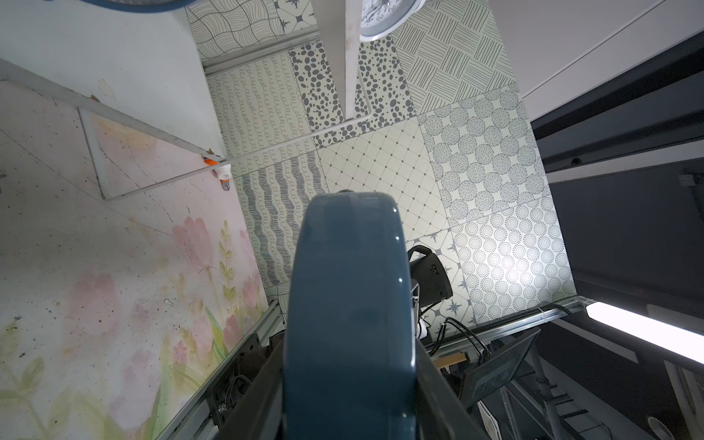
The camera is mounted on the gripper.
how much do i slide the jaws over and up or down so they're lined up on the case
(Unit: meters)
0.001 m to the right; 0.032 m up
